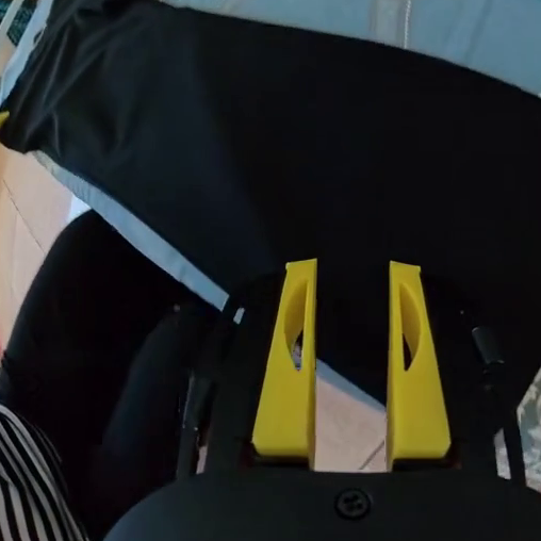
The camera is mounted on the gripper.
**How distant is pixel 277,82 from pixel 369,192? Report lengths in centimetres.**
11.9 centimeters

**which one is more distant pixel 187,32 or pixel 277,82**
pixel 187,32

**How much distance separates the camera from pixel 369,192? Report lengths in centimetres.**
19.4 centimeters

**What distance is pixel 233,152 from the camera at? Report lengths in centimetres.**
23.5 centimeters

